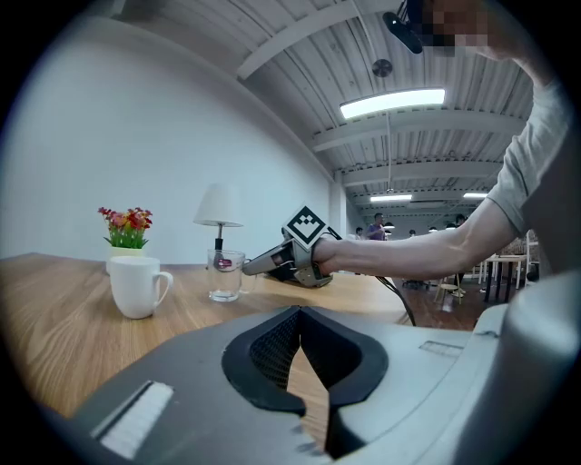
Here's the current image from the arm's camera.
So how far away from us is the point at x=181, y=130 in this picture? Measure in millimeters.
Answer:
613 millimeters
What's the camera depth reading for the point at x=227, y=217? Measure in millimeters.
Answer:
442 millimeters
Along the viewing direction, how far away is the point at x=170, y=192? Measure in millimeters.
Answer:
626 millimeters
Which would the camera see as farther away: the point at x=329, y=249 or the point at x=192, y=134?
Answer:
the point at x=192, y=134
